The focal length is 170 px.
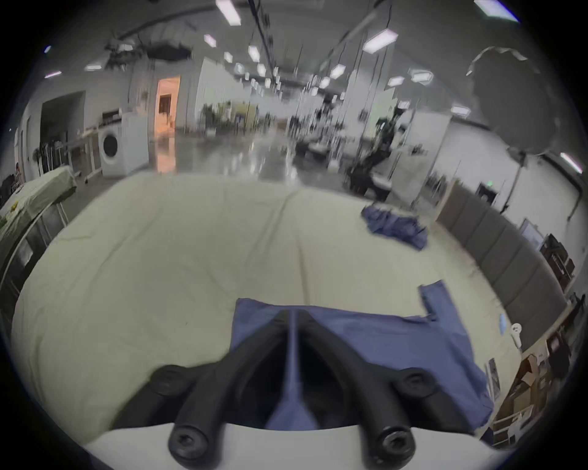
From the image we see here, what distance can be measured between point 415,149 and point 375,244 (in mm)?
2319

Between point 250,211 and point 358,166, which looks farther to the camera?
point 358,166

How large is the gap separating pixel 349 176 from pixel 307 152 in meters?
1.611

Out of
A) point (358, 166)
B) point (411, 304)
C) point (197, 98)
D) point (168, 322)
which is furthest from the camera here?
point (197, 98)

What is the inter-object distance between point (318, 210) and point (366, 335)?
46.7cm

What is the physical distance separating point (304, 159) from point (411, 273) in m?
3.624

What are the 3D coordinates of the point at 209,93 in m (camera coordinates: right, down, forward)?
(-2.949, -4.982, 4.255)

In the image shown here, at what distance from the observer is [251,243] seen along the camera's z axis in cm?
41.8

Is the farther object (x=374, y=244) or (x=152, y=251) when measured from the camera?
(x=374, y=244)

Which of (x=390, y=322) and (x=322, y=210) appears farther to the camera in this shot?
(x=322, y=210)

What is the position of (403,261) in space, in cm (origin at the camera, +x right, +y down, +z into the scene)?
(36.2, 8.4, 49.8)

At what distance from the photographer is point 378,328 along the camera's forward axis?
0.290 m

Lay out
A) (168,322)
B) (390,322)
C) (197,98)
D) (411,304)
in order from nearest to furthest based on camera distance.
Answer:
(168,322) → (390,322) → (411,304) → (197,98)

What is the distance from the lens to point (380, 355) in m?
0.242

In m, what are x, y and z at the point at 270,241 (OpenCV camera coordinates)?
(-0.059, 0.015, 0.438)

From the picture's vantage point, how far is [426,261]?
1.744 feet

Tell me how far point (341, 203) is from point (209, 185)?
580mm

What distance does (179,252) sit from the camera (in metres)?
0.337

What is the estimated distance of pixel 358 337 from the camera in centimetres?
26.9

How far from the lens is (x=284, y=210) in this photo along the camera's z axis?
0.590 meters

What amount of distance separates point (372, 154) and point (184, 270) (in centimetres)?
265.2

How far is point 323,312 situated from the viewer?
0.988 feet

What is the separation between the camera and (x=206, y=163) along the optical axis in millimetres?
2339
